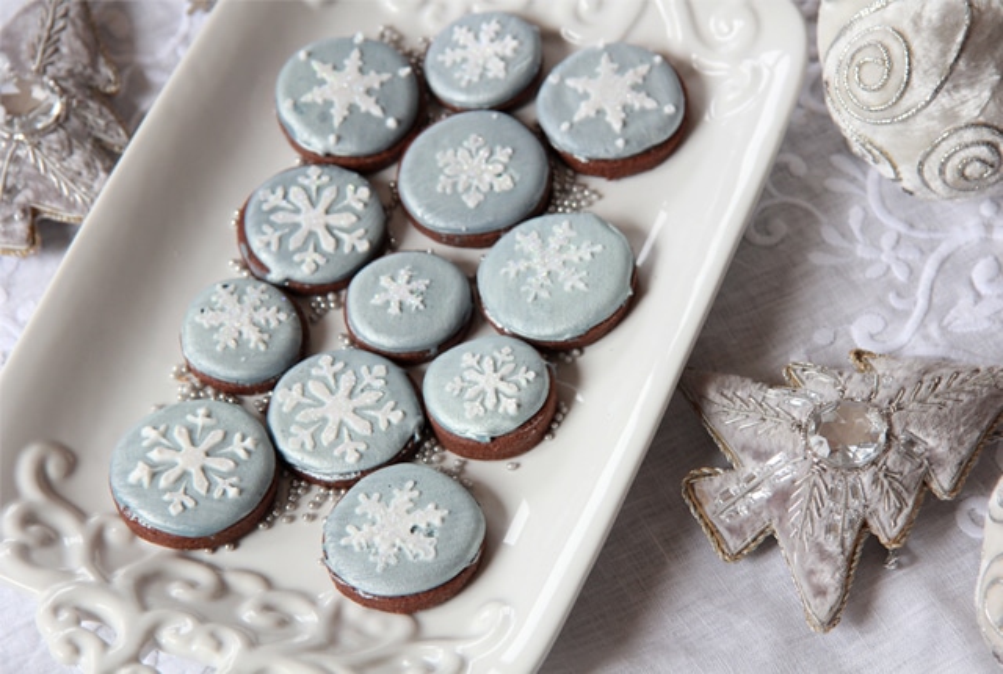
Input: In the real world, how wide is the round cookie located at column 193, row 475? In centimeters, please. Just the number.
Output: 5.0
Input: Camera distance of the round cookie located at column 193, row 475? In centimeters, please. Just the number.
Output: 54.1
